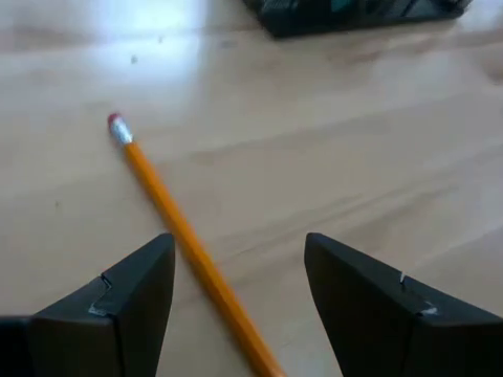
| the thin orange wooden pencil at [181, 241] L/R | Left. |
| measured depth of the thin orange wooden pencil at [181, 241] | 5.8 in. |
